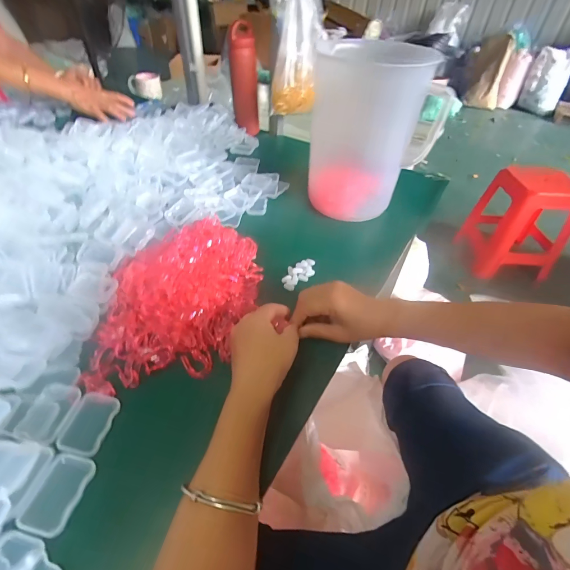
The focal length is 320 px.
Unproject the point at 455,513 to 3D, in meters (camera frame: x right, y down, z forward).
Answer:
(0.184, 0.246, 0.345)

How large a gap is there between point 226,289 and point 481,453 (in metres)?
0.45

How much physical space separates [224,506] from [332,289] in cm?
23.2

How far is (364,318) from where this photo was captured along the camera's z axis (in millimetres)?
373

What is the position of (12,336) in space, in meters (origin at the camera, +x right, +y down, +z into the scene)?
(-0.288, 0.055, 0.337)

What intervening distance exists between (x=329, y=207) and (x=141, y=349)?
400mm

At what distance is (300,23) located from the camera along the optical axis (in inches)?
27.50

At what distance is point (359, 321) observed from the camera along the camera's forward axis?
14.62 inches

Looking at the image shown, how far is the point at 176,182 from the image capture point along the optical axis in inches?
24.54

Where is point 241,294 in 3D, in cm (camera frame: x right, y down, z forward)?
(-5.9, 1.3, 43.1)

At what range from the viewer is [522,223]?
60.40 inches

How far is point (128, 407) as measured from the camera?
48.2 cm

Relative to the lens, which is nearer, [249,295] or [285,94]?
[249,295]

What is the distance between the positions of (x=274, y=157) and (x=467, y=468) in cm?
76.8

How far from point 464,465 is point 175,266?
0.51 meters

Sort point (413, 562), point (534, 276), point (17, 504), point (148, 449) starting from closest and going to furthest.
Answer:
point (17, 504) → point (413, 562) → point (148, 449) → point (534, 276)

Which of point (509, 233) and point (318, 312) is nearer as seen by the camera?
point (318, 312)

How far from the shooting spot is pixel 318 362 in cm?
38.6

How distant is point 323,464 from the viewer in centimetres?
89.4

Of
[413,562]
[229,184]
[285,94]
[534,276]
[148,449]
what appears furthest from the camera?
[534,276]

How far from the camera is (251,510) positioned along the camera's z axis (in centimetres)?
23.4

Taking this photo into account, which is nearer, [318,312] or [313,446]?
[318,312]

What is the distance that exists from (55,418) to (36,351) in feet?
0.24
